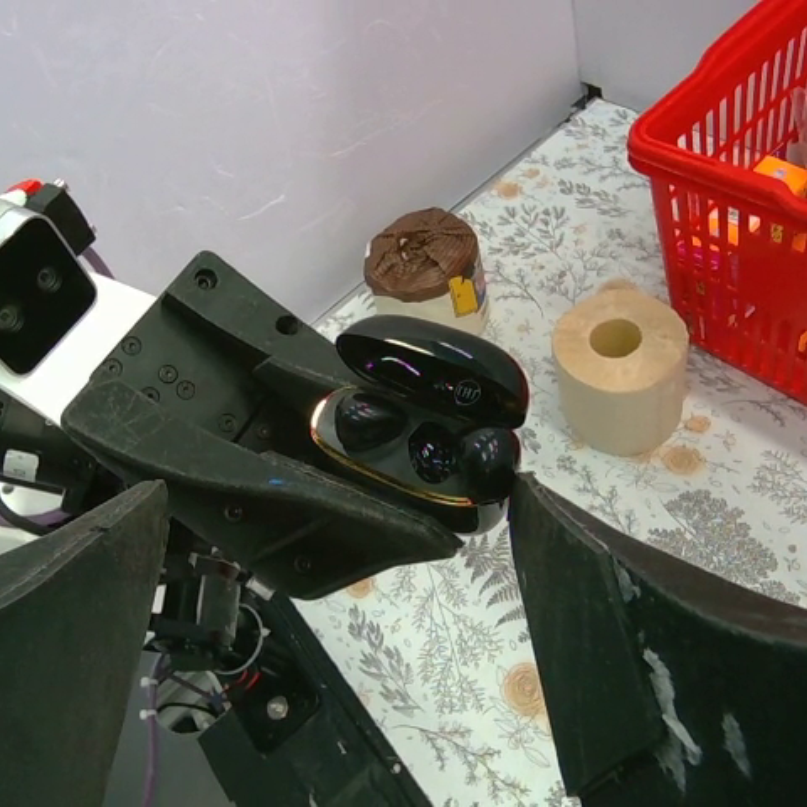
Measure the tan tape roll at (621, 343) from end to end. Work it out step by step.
Real span ≈ 14.5 cm
Endpoints: (621, 290), (621, 454)
Apparent span = 454 - 290 = 164 px
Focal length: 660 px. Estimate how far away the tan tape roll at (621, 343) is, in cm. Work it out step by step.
Distance = focal length · real span / apparent span = 660 · 14.5 / 164 = 58.4 cm
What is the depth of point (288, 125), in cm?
70.7
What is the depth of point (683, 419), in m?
0.596
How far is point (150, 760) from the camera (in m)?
0.599
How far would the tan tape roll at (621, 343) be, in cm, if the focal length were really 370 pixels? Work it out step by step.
Distance = focal length · real span / apparent span = 370 · 14.5 / 164 = 32.7 cm
